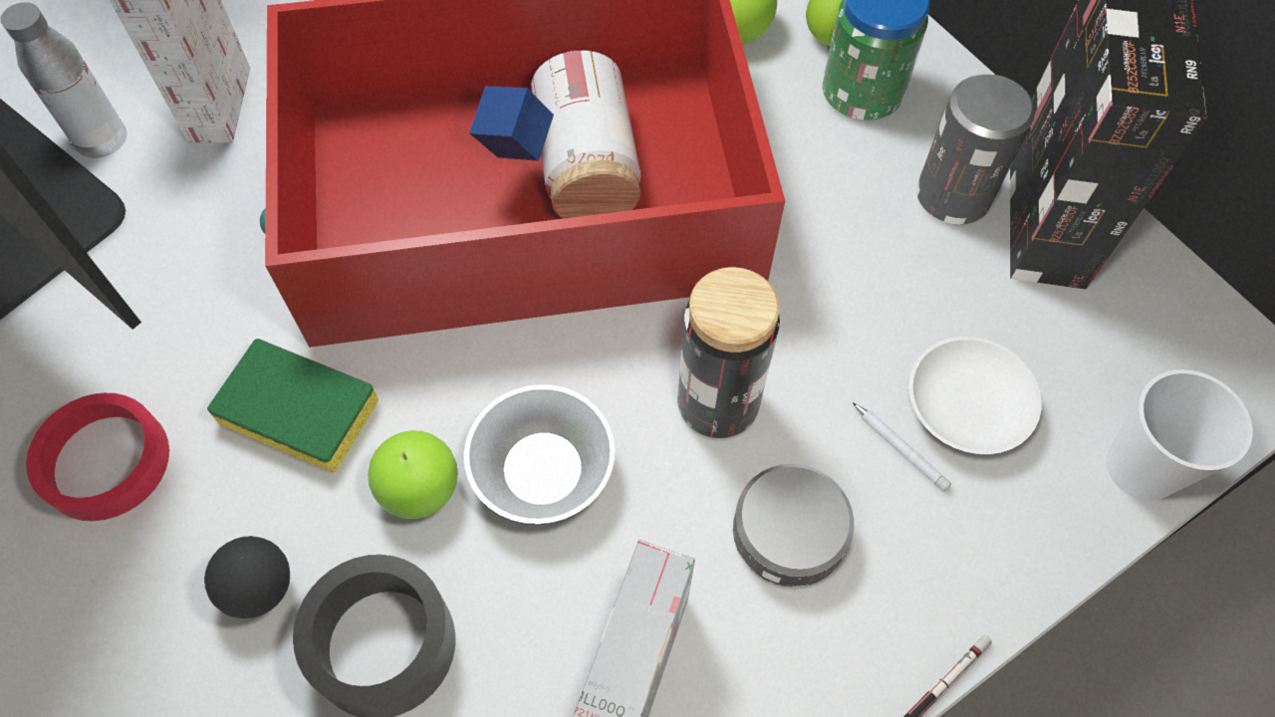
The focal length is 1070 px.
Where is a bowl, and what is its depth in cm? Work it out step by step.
Pixel: (975, 394)
Opposite edges: (914, 364), (1035, 425)
Span in pixels = sqrt((1035 - 914)^2 + (425 - 364)^2) = 136 px
Real span ≈ 10.1 cm
Distance = focal length * real span / span in pixels = 1070 * 10.1 / 136 = 79.5 cm
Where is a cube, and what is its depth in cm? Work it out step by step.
Pixel: (512, 122)
Opposite edges: (477, 111), (547, 134)
Span in pixels = sqrt((547 - 477)^2 + (134 - 111)^2) = 74 px
Real span ≈ 5.9 cm
Distance = focal length * real span / span in pixels = 1070 * 5.9 / 74 = 85.3 cm
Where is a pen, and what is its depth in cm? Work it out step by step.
Pixel: (903, 448)
Opposite edges: (853, 402), (948, 487)
Span in pixels = sqrt((948 - 853)^2 + (487 - 402)^2) = 127 px
Real span ≈ 9.6 cm
Distance = focal length * real span / span in pixels = 1070 * 9.6 / 127 = 80.9 cm
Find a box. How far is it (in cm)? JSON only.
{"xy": [1103, 134], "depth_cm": 74.1}
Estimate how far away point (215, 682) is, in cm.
74.3
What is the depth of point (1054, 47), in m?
1.120
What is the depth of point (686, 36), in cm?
98.0
